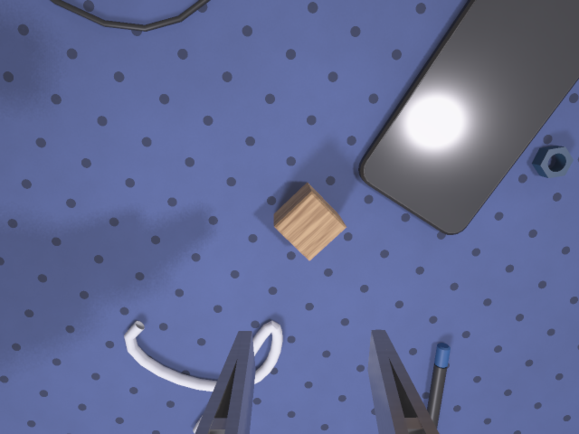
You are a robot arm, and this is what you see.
- Estimate the distance that separates the nut at (559, 165) and the cube at (308, 221). (in cm)
- 14.7 centimeters.
- Tell me the distance from the viewpoint to the phone at (475, 108). (in cm)
- 22.2 centimeters.
- How far does the cube at (308, 221) lie from the point of view of this shot? (in cm)
- 21.5 centimeters.
